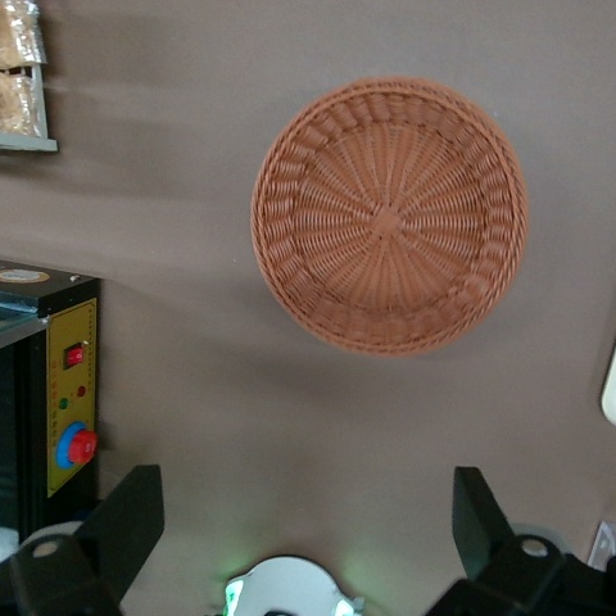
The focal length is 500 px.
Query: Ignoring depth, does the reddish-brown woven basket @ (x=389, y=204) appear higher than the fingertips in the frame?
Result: Yes
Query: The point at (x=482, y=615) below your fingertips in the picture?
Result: Yes
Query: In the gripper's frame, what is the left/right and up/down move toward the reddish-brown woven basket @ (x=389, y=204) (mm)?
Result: Right: 61 millimetres, then up: 108 millimetres
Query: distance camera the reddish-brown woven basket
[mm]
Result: Around 565 millimetres
